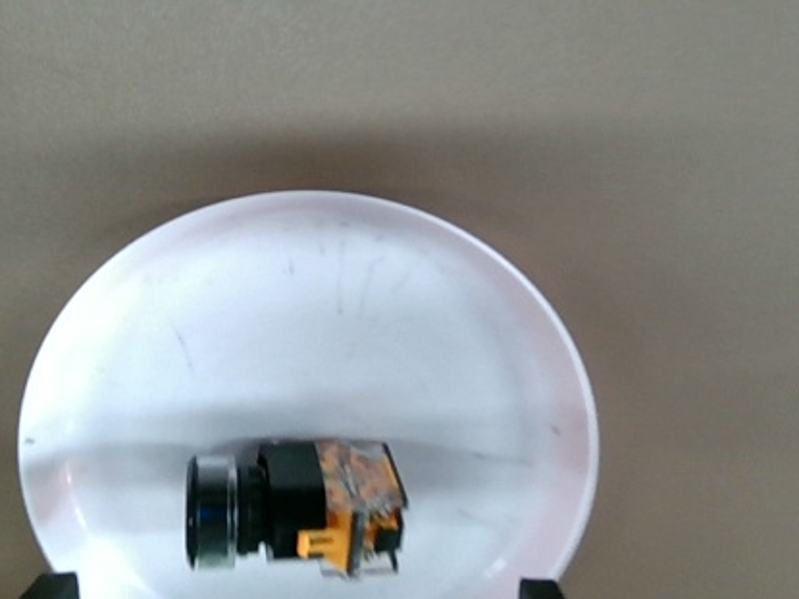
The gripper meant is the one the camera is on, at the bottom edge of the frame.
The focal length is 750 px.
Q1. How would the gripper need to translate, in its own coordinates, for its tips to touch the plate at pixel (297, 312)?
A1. Go 7 mm left, 54 mm up and 83 mm forward.

